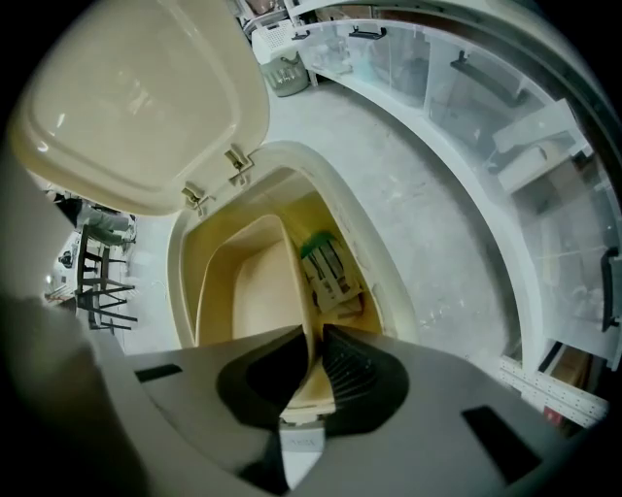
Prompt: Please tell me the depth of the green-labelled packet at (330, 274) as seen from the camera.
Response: Around 0.354 meters.

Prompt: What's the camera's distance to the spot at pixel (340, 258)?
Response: Around 0.351 meters.

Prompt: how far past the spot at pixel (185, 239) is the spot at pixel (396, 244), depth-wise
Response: Around 0.307 meters.

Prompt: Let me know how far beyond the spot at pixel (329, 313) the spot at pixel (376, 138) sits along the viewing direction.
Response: Around 0.193 meters.

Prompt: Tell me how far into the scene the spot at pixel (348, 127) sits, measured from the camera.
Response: Around 0.599 meters.

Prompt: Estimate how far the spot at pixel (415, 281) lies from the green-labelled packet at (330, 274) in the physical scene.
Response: Around 0.300 meters.

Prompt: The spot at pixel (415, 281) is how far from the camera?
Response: Around 0.418 meters.

